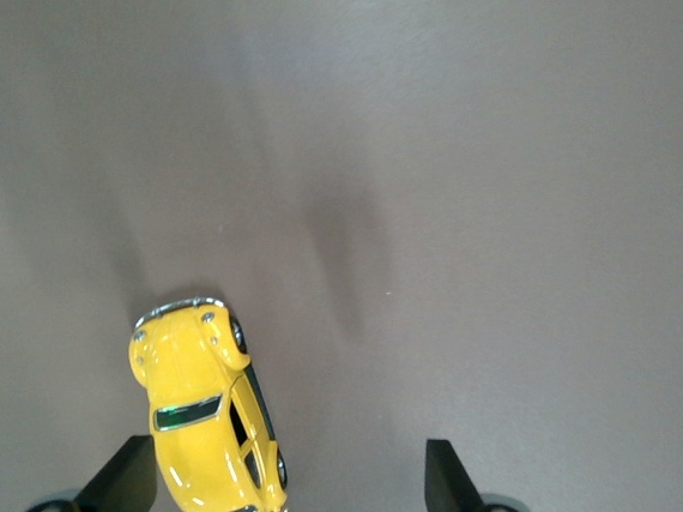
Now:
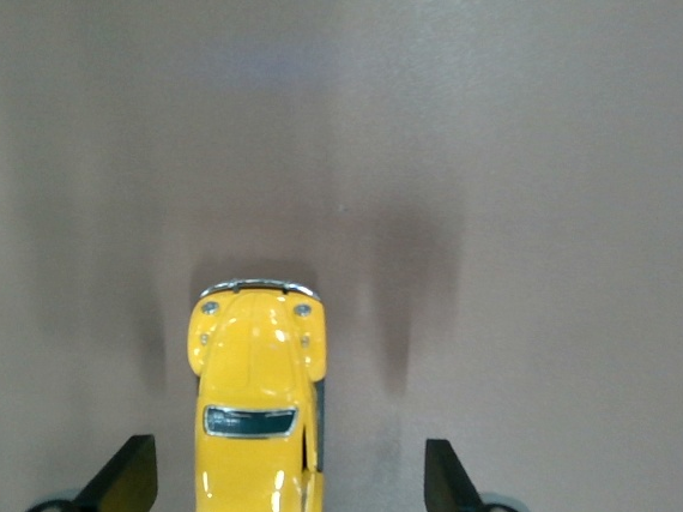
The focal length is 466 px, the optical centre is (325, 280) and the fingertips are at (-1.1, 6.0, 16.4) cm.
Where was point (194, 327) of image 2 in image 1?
[132, 353]
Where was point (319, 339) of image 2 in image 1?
[226, 336]
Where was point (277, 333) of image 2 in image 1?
[192, 341]
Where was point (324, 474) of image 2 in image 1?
[276, 439]
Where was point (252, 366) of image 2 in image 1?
[179, 371]
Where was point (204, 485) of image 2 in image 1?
[167, 468]
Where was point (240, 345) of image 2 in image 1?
[167, 358]
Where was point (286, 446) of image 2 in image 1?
[219, 424]
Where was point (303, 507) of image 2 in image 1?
[253, 469]
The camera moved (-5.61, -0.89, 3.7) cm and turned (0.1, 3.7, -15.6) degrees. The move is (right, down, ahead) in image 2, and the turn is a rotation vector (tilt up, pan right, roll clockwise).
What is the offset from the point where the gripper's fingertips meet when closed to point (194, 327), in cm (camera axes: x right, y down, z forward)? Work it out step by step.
In image 1: (132, 353)
Lens distortion: small
Corrected for the turn = (132, 353) rotated by (-0.1, -3.7, 15.6) degrees = (83, 296)
Disparity in x = 83 - 194 = -111 px
Pixels from centre = 83 - 325 = -242 px
Depth = (focal length * move right - pixels from centre * move ahead) / disparity = (466 * (-5.61) - (-242) * 3.7) / (-111) = (-2614.26 - (-895.4)) / (-111) = -1718.86 / (-111) = 15.5 cm
Right of the camera = (x - centre x) * depth / focal length = (194 - 325) * 15.5 / 466 = -4.4 cm
Down from the camera = (y - centre y) * depth / focal length = (327 - 280) * 15.5 / 466 = 1.6 cm
From the fingertips = (right, down, depth) - fingertips = (-4.4, 1.6, 15.5) - (-1.1, 6.0, 16.4) = (-3.3, -4.4, -0.9) cm
If I closed now, would that point be between the fingertips? no
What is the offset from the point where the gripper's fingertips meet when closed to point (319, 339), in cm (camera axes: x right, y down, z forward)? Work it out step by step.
In image 1: (226, 336)
Lens distortion: small
Corrected for the turn = (226, 336) rotated by (-0.1, -3.7, 15.6) degrees = (183, 304)
Disparity in x = 183 - 319 = -136 px
Pixels from centre = 183 - 325 = -142 px
Depth = (focal length * move right - pixels from centre * move ahead) / disparity = (466 * (-5.61) - (-142) * 3.7) / (-136) = (-2614.26 - (-525.4)) / (-136) = -2088.86 / (-136) = 15.4 cm
Right of the camera = (x - centre x) * depth / focal length = (319 - 325) * 15.4 / 466 = -0.2 cm
Down from the camera = (y - centre y) * depth / focal length = (339 - 280) * 15.4 / 466 = 1.9 cm
From the fingertips = (right, down, depth) - fingertips = (-0.2, 1.9, 15.4) - (-1.1, 6.0, 16.4) = (0.9, -4.1, -1.0) cm
If I closed now, would that point be between the fingertips? no
